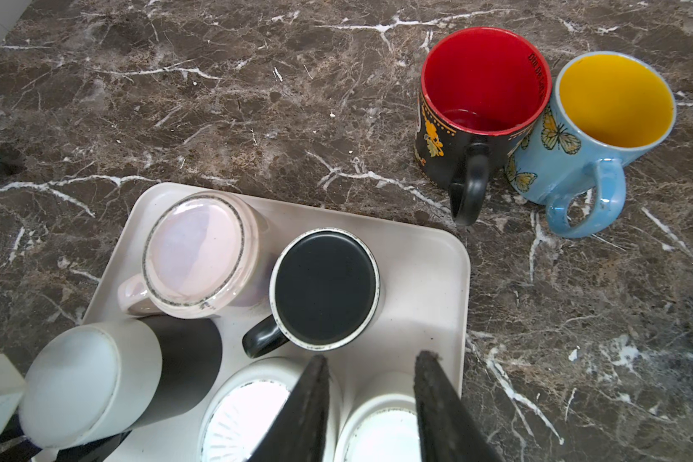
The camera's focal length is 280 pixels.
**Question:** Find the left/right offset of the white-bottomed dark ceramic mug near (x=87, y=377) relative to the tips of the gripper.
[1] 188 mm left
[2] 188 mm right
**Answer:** 1

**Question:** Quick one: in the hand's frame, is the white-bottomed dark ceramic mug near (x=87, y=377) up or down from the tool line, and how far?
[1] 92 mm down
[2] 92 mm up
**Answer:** 1

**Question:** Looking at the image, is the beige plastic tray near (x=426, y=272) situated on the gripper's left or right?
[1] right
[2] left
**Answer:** 1

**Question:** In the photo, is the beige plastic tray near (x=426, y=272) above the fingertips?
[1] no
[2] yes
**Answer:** 2

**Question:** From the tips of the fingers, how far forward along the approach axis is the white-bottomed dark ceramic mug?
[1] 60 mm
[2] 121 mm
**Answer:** 1

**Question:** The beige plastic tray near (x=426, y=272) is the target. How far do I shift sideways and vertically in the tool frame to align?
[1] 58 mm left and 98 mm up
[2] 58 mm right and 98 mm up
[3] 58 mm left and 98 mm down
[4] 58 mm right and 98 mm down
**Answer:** 4

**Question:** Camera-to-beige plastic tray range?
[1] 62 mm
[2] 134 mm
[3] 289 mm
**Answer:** 3

